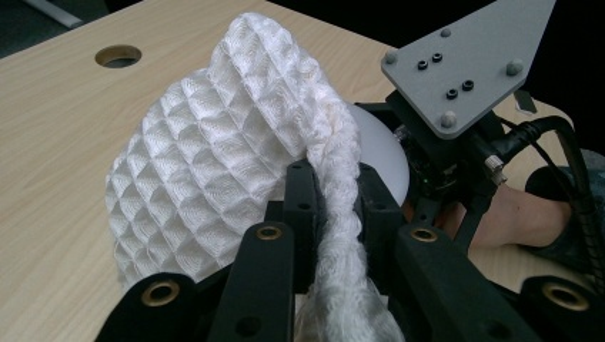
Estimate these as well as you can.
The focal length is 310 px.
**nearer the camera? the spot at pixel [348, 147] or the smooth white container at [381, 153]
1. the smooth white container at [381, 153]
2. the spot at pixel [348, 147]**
2

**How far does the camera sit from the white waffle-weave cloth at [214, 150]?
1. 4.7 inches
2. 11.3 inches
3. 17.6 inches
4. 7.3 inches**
1

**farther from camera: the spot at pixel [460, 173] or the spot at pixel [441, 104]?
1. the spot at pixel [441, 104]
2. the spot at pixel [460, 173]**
2

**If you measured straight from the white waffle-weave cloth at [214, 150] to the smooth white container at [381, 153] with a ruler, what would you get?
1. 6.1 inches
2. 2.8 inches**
2

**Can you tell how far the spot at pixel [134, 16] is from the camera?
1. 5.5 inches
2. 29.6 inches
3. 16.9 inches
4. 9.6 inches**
3

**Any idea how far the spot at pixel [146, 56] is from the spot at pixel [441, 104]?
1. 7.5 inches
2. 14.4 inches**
2

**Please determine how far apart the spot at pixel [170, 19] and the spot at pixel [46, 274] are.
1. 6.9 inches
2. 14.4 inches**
2

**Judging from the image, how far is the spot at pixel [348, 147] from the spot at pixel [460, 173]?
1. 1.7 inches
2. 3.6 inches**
2

